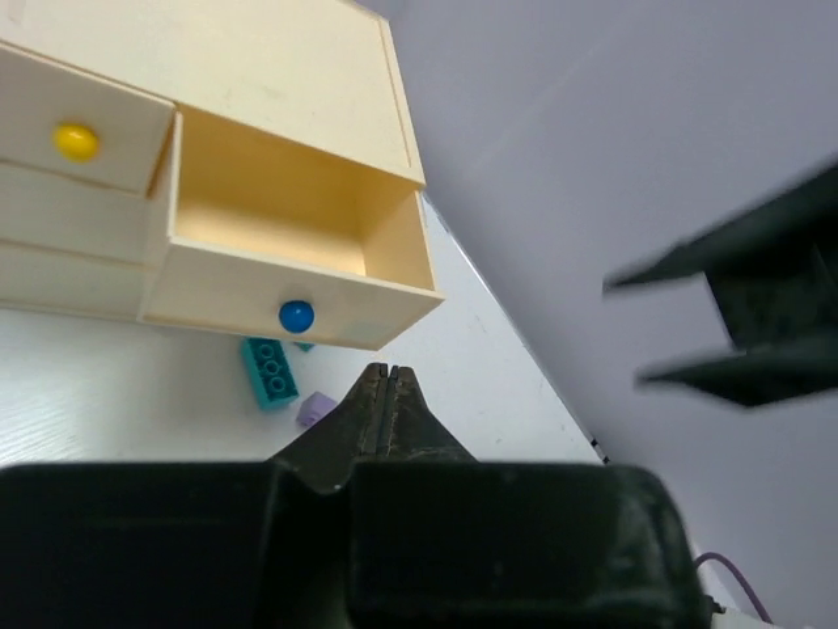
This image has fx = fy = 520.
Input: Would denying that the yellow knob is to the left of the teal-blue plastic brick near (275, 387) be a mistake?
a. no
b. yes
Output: b.
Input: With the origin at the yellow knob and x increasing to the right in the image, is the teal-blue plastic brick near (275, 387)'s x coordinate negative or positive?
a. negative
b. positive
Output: b.
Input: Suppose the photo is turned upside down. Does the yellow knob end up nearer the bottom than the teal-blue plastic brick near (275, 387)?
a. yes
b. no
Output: a.
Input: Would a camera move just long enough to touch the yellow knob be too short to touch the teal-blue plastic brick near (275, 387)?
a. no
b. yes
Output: b.
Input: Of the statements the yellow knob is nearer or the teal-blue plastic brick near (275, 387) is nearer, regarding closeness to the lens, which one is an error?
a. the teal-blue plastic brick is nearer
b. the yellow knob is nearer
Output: a.
